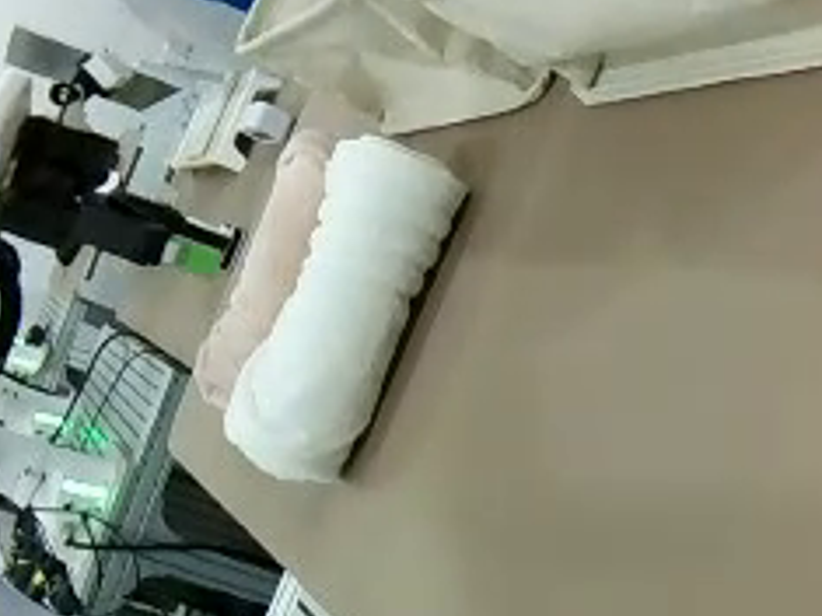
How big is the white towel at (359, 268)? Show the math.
Actual span ~ 20.7 cm
Edges: (272, 475), (409, 153)
Apparent span = sqrt((409 - 272)**2 + (475 - 153)**2) = 350 px
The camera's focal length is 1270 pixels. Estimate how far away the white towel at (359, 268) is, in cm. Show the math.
Depth = focal length * actual span / apparent span = 1270 * 20.7 / 350 = 75.1 cm
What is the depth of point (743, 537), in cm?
43.6
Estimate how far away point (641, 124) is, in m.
0.607
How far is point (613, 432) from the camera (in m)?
0.531
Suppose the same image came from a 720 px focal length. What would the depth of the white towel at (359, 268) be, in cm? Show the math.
Depth = focal length * actual span / apparent span = 720 * 20.7 / 350 = 42.6 cm
